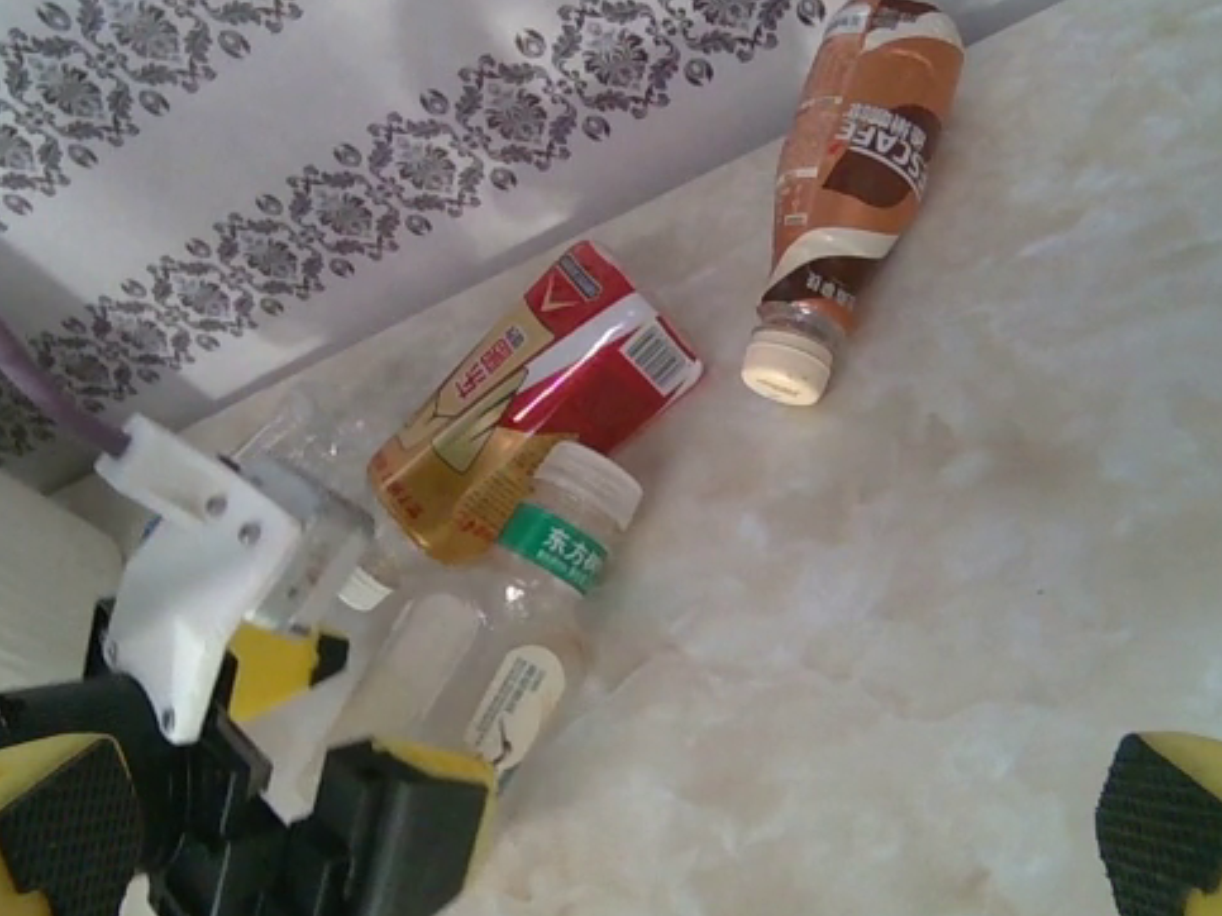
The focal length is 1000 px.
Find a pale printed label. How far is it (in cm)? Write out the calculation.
Pixel: (527, 687)
Opposite edges: (486, 693), (547, 723)
Apparent span = √((547 - 486)² + (723 - 693)²) = 68 px
Actual span ≈ 2.5 cm
Distance = focal length × actual span / apparent span = 1000 × 2.5 / 68 = 36.8 cm
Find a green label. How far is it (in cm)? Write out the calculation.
Pixel: (550, 542)
Opposite edges: (510, 519), (599, 572)
Apparent span = √((599 - 510)² + (572 - 519)²) = 104 px
Actual span ≈ 3.8 cm
Distance = focal length × actual span / apparent span = 1000 × 3.8 / 104 = 36.5 cm
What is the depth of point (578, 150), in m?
0.517
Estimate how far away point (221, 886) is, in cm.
25.7
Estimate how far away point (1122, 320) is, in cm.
33.1
